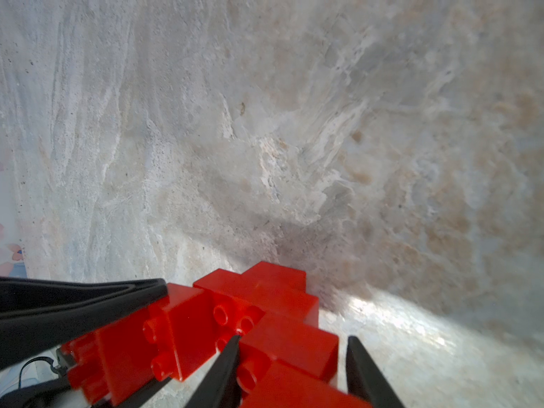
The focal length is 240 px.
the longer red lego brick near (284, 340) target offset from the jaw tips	left: 0.6 centimetres, up: 1.4 centimetres, back: 0.7 centimetres
